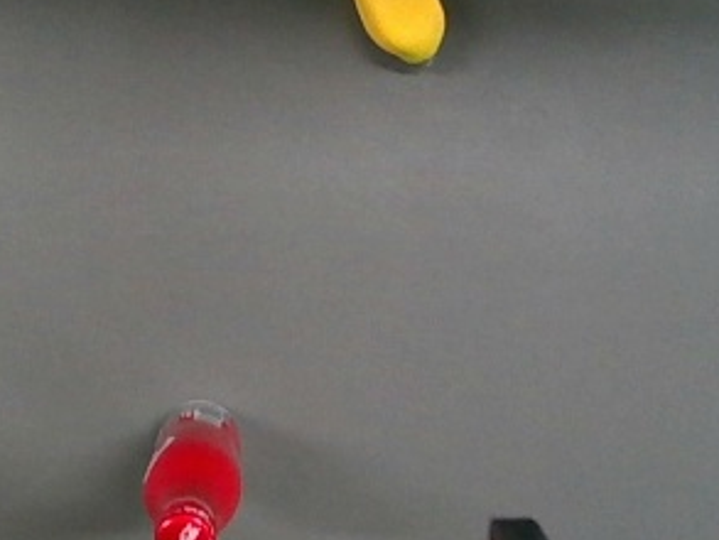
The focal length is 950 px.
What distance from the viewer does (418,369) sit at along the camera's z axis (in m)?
0.625

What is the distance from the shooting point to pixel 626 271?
0.640m

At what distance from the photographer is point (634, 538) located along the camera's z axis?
0.652 meters

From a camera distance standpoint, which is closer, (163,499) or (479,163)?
(163,499)

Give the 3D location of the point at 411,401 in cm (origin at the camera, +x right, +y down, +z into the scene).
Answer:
(3.2, 8.4, 62.6)

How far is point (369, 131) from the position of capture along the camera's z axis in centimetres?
61.1

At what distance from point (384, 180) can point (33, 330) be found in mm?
244

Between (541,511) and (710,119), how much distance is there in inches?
11.05

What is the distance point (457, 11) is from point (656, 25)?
132 mm

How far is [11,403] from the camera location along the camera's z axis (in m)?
0.590

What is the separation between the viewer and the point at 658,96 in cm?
63.6

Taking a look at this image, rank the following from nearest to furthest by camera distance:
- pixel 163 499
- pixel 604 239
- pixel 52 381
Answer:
pixel 163 499 < pixel 52 381 < pixel 604 239

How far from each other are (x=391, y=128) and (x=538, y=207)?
10.9 centimetres

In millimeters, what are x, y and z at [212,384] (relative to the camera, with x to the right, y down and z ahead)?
(-95, 73, 607)

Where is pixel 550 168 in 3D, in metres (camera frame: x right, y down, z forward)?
(0.123, -0.067, 0.629)

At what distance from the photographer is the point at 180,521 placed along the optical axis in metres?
0.439

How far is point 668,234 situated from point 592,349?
0.298 ft

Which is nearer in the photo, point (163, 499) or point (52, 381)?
point (163, 499)

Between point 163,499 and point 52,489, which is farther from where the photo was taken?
point 52,489

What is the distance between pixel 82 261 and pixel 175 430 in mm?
126

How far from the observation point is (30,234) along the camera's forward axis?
58.5cm

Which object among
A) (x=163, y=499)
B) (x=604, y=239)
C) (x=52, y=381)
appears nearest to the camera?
(x=163, y=499)

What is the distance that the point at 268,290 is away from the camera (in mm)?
608
